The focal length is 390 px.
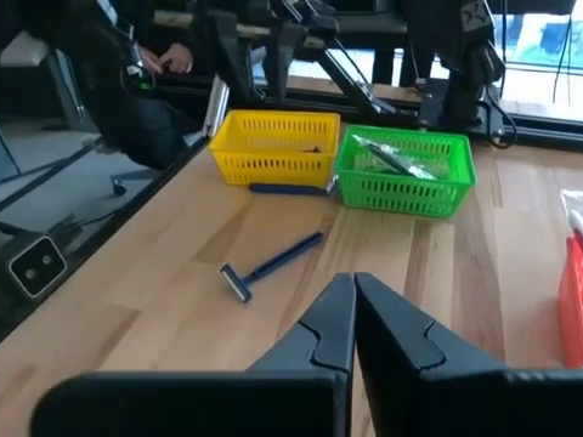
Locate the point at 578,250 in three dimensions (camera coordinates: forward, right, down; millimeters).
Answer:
(315, 245, 27)

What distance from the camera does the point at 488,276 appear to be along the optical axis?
0.373 m

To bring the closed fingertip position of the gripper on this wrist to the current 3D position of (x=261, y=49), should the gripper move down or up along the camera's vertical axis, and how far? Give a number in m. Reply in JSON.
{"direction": "up", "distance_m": 0.193}

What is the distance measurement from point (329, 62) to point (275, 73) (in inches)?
9.69

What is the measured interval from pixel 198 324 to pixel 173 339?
0.076 ft

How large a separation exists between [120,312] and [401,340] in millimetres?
349

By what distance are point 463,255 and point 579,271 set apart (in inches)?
4.26

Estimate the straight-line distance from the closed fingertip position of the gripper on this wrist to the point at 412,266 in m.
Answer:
0.301

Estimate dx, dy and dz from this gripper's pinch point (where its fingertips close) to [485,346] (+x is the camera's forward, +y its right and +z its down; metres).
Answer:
(0.206, 0.142, 0.088)

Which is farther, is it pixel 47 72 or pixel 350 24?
pixel 47 72

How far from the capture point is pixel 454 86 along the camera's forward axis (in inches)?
22.49

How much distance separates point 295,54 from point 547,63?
3.235 meters

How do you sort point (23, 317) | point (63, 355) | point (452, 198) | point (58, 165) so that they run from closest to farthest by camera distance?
point (63, 355) < point (23, 317) < point (452, 198) < point (58, 165)

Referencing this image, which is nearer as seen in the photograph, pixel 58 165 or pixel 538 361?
pixel 538 361

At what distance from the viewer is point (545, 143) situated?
0.561m

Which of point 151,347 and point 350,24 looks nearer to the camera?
point 151,347

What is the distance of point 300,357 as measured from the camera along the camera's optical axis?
0.061 m

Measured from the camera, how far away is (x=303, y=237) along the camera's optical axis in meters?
0.431

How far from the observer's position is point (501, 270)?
379 millimetres

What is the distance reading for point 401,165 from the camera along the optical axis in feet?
1.400

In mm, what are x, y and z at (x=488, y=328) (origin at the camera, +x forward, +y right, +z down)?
(328, 172, 95)

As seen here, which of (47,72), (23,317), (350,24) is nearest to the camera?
(23,317)

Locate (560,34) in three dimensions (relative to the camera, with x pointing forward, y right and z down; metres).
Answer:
(2.660, 1.934, -1.325)

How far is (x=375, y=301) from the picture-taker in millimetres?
83

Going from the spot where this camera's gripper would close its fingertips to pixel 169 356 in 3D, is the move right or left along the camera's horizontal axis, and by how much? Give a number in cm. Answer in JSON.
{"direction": "left", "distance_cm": 11.7}

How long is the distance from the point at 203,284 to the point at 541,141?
1.723ft

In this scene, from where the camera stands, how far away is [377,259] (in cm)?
40.0
